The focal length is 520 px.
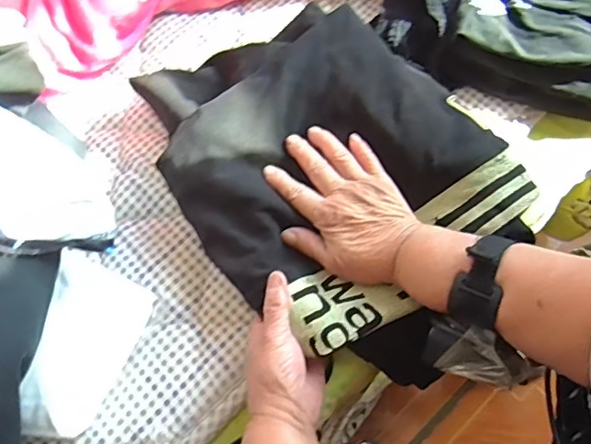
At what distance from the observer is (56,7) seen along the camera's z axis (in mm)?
522

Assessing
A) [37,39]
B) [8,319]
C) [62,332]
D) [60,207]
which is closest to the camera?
[8,319]

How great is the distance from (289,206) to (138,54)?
28.6cm

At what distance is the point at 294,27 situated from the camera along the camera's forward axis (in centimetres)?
52.8

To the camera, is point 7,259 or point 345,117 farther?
point 345,117

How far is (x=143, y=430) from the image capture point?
444 millimetres

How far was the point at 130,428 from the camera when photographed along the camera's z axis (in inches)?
17.52

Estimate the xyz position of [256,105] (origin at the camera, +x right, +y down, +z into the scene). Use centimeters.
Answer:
(-3.3, -10.4, 46.7)

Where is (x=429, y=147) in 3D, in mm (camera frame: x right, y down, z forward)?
(115, -64, 432)

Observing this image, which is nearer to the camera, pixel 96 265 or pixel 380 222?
pixel 380 222

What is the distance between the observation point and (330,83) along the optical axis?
1.545 ft

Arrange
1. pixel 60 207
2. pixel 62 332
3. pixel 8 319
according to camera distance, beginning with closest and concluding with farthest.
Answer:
1. pixel 8 319
2. pixel 60 207
3. pixel 62 332

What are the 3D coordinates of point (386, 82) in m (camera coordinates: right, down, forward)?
(0.082, -0.125, 0.456)

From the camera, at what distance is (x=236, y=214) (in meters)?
0.44

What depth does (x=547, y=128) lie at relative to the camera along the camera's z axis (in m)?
0.52

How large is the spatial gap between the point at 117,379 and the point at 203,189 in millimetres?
177

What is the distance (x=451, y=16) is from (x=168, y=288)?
1.219 feet

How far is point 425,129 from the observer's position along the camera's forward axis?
1.434 ft

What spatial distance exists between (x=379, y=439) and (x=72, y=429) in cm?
84.7

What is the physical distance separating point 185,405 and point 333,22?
14.48 inches

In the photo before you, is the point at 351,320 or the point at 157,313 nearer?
the point at 351,320

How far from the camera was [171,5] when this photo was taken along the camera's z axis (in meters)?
0.59

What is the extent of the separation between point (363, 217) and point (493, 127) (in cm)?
20.7
